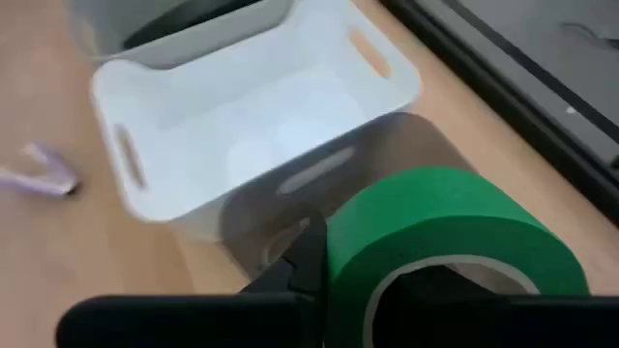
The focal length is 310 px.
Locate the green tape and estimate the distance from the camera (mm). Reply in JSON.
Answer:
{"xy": [455, 237], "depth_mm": 65}

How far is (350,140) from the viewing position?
0.199 meters

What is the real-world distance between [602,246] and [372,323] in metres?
0.256

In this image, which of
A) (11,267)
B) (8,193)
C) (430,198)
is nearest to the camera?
(430,198)

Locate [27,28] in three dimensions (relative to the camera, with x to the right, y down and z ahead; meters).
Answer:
(-0.328, -0.170, 0.359)

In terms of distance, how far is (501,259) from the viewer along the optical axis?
6.7 cm

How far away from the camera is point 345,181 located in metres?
0.247

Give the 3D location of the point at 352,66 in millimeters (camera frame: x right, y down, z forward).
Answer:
(37, -95, 271)

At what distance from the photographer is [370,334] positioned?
7.5 cm

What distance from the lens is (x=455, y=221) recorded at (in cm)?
6.3

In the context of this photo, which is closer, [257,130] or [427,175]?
[427,175]

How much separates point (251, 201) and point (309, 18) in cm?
17.0

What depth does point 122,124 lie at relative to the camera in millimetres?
206

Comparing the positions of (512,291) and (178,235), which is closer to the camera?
(512,291)

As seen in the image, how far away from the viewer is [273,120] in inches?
11.43

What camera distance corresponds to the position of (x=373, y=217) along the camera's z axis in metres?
0.073

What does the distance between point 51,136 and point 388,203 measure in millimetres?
340

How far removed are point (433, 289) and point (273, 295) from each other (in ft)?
0.121
